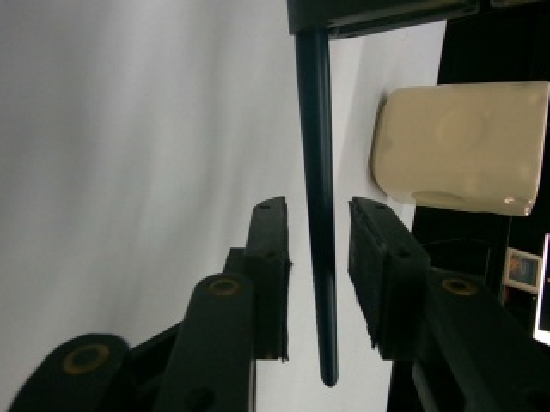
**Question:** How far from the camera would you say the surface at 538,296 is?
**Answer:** 1.768 m

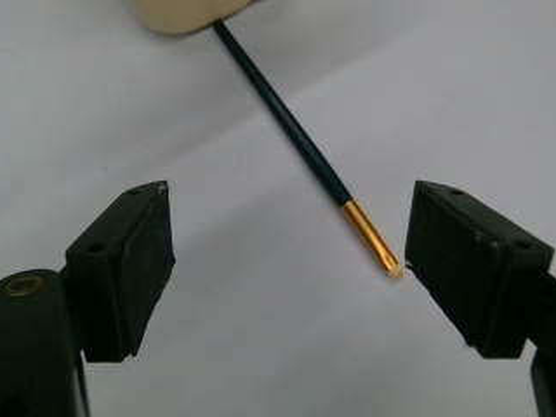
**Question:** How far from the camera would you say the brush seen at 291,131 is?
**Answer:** 0.177 m

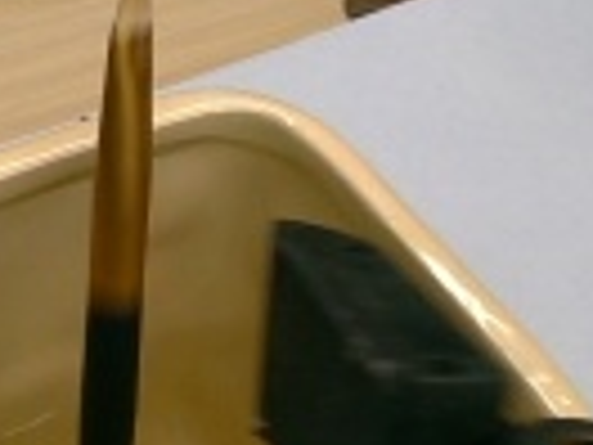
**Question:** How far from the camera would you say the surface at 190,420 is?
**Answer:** 0.201 m

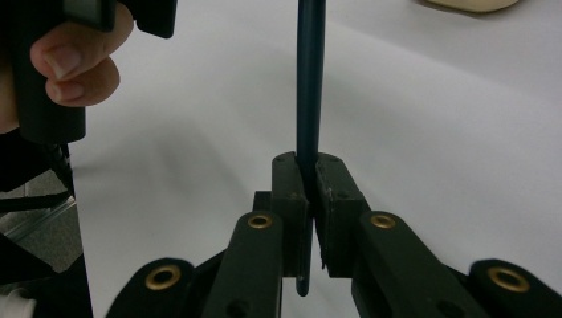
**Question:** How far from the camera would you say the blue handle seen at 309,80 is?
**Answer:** 0.073 m

